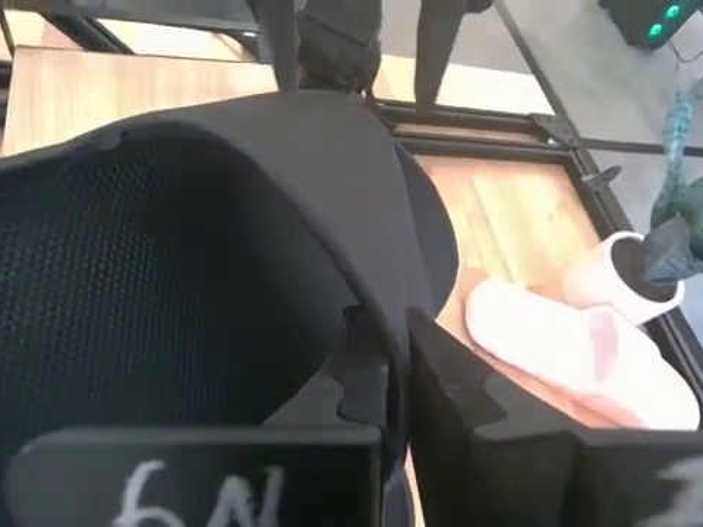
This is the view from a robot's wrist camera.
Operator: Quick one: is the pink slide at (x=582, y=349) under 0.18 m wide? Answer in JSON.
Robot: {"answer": true}
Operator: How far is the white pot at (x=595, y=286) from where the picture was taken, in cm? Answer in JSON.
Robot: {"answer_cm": 50.6}
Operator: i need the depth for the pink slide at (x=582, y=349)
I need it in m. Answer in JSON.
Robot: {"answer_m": 0.472}
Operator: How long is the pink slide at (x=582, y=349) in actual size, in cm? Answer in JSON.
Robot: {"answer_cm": 26.0}
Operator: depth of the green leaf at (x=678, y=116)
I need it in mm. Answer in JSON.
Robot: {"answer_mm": 440}
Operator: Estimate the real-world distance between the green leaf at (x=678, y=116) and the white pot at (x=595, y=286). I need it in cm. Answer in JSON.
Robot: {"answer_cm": 18.1}
